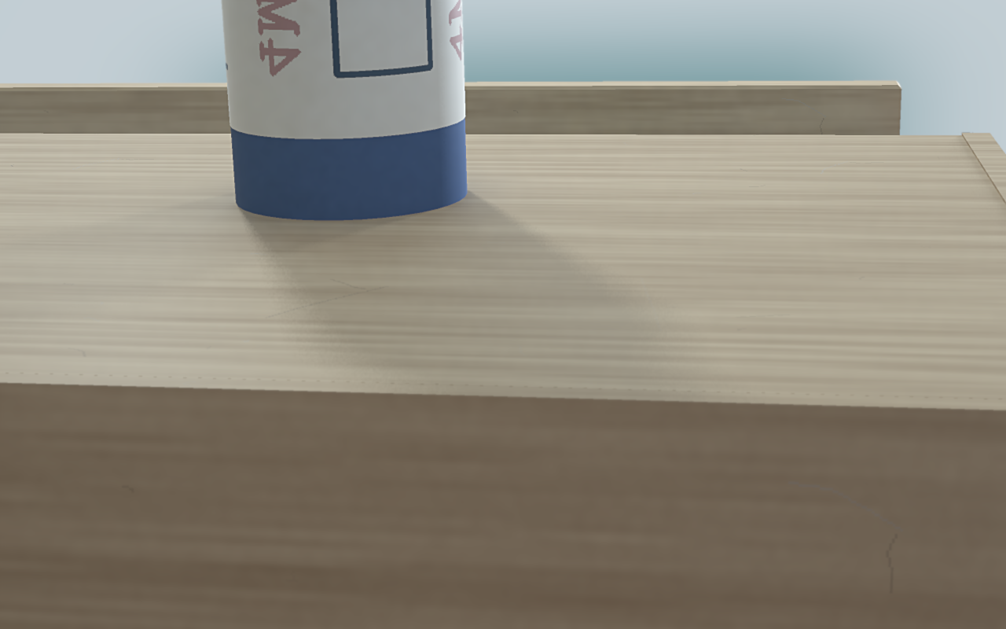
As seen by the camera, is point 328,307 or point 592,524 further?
point 328,307

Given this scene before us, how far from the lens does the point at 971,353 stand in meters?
0.213

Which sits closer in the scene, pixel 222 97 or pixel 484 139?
pixel 484 139

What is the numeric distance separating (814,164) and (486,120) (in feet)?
0.668

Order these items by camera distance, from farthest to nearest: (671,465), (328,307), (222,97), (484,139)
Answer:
(222,97) → (484,139) → (328,307) → (671,465)

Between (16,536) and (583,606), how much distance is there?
0.075 metres

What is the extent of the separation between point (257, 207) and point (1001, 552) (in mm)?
160

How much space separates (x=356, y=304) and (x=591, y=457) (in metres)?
0.057

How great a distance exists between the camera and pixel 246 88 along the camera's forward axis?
302 mm

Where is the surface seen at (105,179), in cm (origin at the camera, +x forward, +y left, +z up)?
(34.5, 8.3, 2.8)

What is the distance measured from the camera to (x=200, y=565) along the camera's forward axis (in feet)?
0.703

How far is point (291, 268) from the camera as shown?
26.7cm

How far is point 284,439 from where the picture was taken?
0.208 m

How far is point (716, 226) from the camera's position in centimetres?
28.9

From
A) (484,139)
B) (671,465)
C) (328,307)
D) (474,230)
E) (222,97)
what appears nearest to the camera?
(671,465)

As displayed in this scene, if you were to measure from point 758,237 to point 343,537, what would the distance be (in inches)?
4.04

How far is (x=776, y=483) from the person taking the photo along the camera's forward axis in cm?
19.9

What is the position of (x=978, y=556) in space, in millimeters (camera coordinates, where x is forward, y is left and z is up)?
(197, -57, -29)

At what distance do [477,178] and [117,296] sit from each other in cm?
10.2

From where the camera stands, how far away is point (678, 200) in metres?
0.310

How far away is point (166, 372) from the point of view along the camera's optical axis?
0.214 m

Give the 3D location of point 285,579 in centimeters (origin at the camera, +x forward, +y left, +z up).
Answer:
(21.3, 2.8, -3.4)
